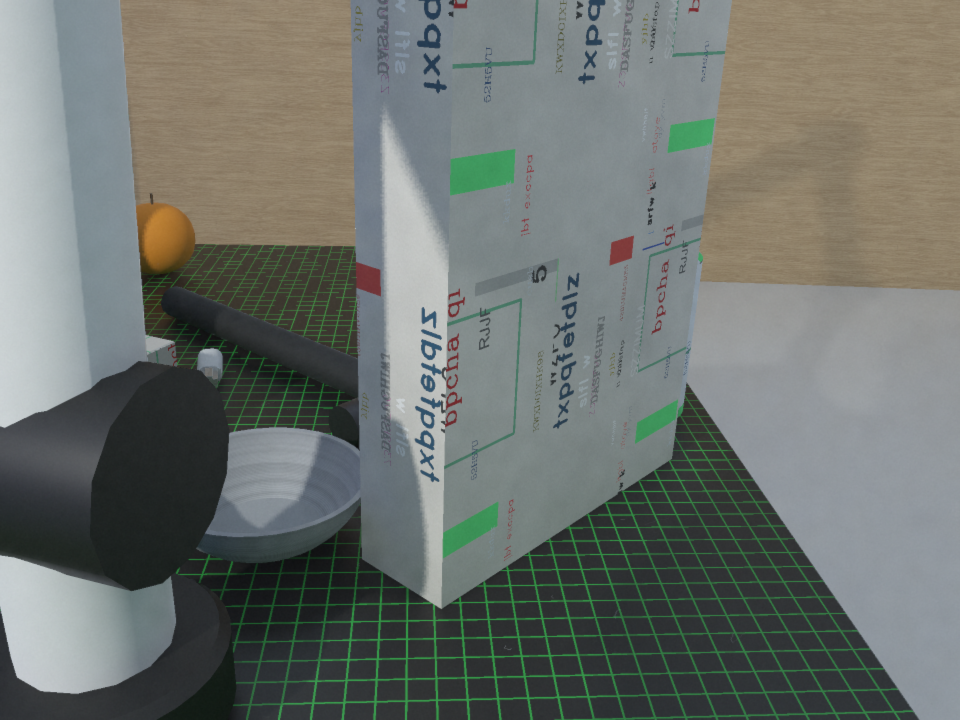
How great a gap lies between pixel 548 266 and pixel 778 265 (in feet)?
9.74

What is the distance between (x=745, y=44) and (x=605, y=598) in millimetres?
2824

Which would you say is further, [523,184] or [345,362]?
[345,362]

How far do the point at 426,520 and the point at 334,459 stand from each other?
0.337 ft

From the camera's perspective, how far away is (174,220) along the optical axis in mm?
817

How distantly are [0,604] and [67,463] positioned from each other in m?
0.09

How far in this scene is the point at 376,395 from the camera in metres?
0.39

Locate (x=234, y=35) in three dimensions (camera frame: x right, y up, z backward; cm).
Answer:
(-79.2, 104.7, -288.4)

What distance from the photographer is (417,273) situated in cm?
35.3

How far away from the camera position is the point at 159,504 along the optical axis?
285 millimetres

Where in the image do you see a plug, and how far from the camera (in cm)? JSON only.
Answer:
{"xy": [211, 365], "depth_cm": 61.4}

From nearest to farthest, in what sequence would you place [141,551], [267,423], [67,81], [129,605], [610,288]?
[67,81] → [141,551] → [129,605] → [610,288] → [267,423]

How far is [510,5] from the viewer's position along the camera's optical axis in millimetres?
326

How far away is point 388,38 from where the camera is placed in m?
0.33

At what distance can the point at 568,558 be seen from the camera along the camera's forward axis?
17.40 inches

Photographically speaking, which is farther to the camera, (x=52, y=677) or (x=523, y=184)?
(x=523, y=184)

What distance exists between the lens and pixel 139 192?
10.114ft

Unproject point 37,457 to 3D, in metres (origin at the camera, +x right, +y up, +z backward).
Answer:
(-0.128, -0.028, -0.258)
